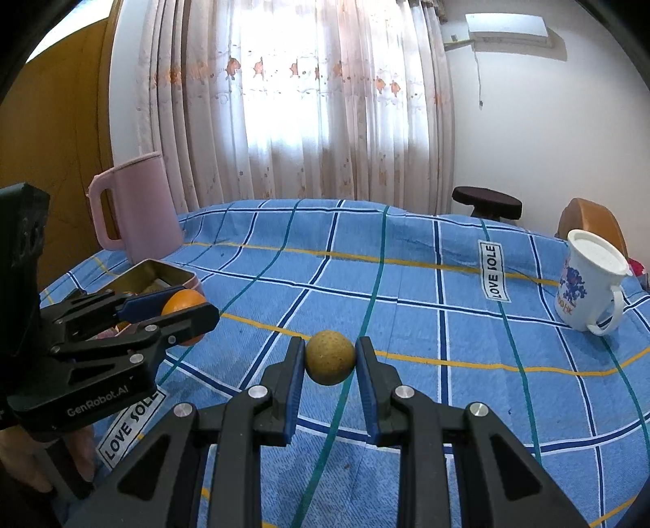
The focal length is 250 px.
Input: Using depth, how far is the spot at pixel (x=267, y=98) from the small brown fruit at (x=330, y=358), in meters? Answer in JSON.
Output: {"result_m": 1.291}
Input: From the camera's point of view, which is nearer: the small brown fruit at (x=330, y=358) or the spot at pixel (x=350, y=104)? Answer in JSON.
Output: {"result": "small brown fruit at (x=330, y=358)"}
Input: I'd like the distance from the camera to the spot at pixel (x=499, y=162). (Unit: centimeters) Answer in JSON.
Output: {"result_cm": 168.5}
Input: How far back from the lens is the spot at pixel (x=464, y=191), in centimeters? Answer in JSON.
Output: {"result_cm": 167.2}
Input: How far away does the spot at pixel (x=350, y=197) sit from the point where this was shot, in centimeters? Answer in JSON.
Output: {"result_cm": 139.5}
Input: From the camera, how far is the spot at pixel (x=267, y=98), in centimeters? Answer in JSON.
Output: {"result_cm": 95.9}
